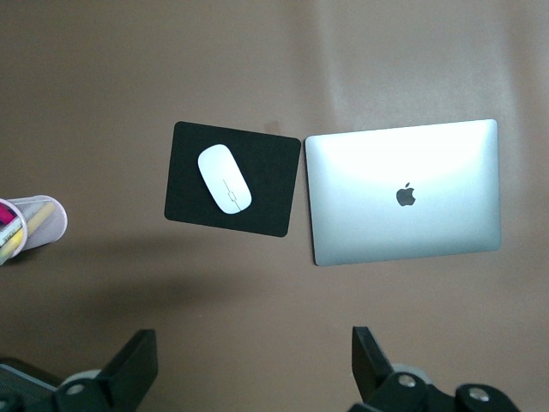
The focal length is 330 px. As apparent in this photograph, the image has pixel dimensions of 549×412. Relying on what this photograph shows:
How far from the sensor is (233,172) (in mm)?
515

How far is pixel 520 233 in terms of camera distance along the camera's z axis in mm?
536

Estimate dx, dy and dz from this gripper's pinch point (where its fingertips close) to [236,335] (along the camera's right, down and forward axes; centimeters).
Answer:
(-5.9, 15.2, 40.2)

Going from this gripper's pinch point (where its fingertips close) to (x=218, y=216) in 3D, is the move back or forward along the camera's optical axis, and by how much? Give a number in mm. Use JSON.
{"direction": "forward", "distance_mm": 381}

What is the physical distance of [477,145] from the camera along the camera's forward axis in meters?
0.519

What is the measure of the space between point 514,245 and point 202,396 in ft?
1.922

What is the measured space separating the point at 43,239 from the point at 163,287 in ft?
0.659

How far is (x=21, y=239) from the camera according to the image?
47.2 centimetres

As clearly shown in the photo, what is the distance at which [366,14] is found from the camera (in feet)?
1.666

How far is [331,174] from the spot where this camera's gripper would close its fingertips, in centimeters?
39.4

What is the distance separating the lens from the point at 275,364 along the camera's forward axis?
57.0cm

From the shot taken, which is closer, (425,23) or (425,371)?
(425,23)

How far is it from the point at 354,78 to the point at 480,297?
414 mm

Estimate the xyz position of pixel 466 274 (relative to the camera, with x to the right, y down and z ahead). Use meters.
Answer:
(0.312, 0.107, 0.545)

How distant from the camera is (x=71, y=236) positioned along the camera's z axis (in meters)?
0.555

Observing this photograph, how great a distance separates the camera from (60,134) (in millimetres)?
538

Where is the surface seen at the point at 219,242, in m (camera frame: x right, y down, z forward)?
(-0.096, 0.054, 0.550)

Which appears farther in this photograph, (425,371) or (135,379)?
(425,371)

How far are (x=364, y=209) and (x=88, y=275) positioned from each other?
47.4 centimetres

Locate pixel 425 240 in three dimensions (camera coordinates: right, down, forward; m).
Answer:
(0.239, 0.050, 0.536)

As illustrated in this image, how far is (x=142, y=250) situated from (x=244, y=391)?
302mm

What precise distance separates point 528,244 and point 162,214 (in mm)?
602

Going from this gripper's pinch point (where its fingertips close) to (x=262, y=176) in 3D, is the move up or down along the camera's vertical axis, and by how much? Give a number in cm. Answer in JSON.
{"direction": "up", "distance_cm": 11.6}

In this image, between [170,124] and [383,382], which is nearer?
[383,382]

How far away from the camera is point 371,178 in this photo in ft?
1.729
